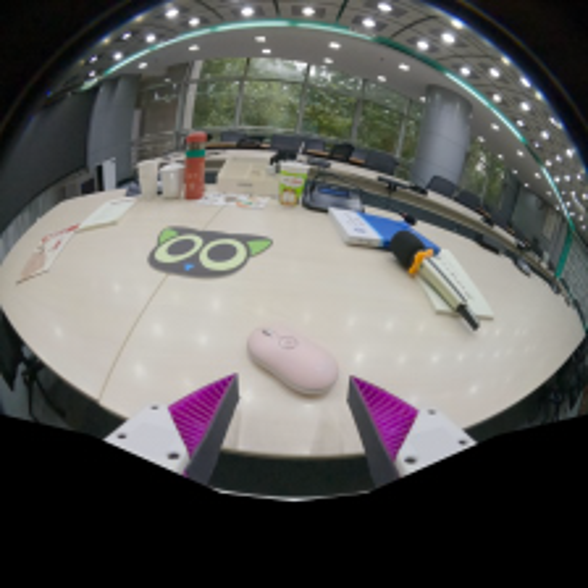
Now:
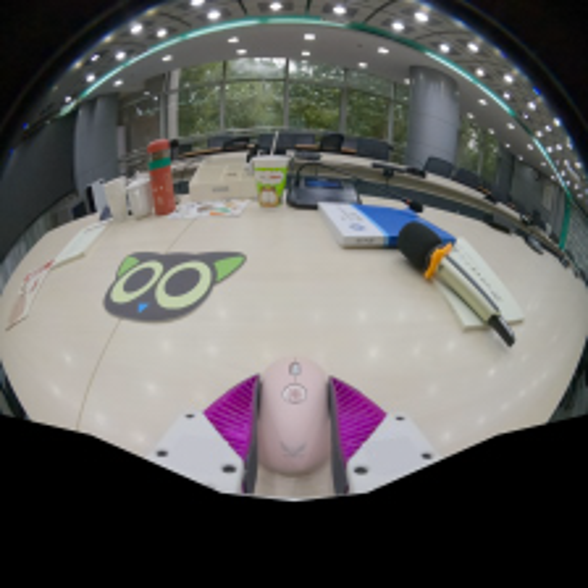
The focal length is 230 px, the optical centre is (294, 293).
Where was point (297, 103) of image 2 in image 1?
[312, 108]
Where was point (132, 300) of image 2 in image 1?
[178, 261]
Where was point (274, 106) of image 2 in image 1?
[288, 107]
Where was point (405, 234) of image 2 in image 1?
[396, 239]
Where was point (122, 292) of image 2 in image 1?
[166, 255]
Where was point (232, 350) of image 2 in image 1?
[267, 301]
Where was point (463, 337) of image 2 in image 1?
[434, 319]
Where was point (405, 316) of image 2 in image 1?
[391, 296]
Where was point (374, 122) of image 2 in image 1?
[384, 134]
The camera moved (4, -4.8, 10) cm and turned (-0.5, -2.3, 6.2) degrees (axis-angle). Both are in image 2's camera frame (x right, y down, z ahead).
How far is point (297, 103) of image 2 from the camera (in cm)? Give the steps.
Match in image 1: (312, 108)
Lens distortion: too large to triangulate
Depth by eye ~ 361.1 cm
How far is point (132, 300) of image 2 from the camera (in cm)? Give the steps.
Match in image 1: (178, 261)
Lens distortion: too large to triangulate
Depth by eye ~ 27.1 cm
